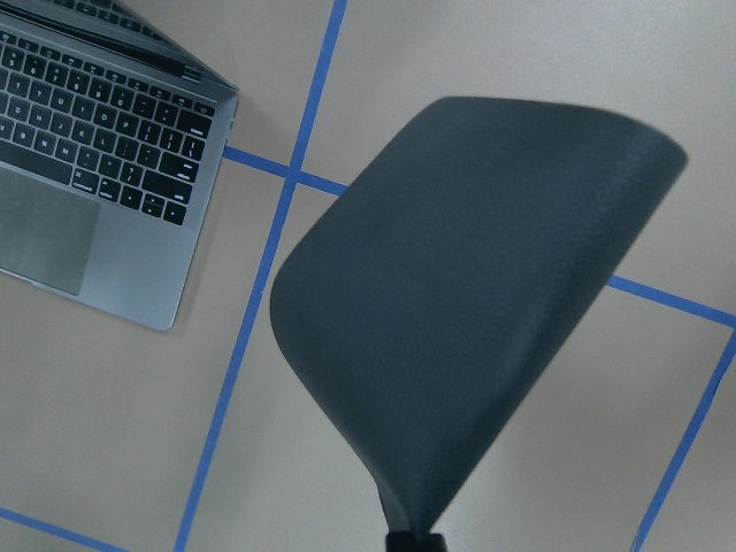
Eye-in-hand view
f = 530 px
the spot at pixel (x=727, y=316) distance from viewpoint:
0.436 metres
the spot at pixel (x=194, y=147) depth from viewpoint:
0.432 metres
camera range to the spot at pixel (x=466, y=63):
0.415 metres
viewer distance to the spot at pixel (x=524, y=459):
0.468 metres
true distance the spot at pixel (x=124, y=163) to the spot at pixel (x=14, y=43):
0.129 metres
